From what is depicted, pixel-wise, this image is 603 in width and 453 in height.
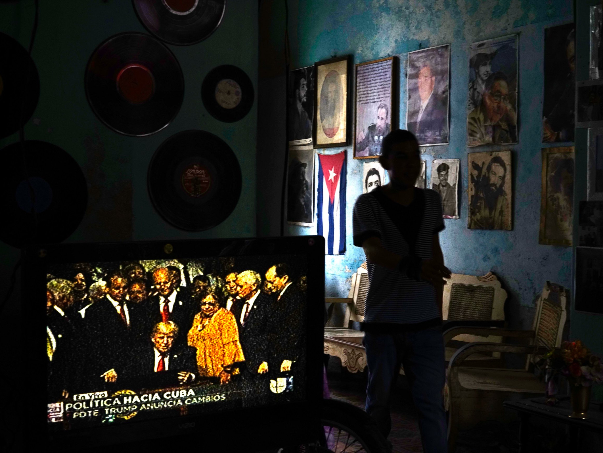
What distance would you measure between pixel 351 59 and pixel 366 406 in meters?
4.43

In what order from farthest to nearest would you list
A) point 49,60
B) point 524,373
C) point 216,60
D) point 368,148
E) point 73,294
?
point 368,148 > point 524,373 > point 216,60 > point 49,60 > point 73,294

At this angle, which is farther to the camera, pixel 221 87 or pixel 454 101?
pixel 454 101

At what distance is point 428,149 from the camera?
5.83 meters

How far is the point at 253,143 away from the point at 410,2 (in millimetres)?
3952

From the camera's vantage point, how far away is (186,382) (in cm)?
155

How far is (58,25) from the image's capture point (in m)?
2.14

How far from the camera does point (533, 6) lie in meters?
4.98

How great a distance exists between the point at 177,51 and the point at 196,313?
120cm

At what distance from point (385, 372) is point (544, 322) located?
2.18 meters

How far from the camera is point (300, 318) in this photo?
1.69m

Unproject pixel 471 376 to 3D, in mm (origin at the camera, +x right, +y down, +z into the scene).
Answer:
(1131, 999, 4423)

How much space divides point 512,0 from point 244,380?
4.47 metres

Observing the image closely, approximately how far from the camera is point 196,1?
2419 millimetres

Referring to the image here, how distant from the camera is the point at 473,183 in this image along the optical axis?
213 inches

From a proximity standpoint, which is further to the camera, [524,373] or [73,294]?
[524,373]

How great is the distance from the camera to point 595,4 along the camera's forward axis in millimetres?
3585

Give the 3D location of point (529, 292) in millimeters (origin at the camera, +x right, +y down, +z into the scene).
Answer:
(1712, 494, 4998)

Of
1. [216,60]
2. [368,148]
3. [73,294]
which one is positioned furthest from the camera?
[368,148]

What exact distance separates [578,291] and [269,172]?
4.66 metres

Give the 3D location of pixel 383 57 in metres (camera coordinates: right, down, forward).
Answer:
(0.77, -1.59, 6.26)

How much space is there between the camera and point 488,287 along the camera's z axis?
5223mm

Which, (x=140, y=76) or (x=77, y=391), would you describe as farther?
(x=140, y=76)
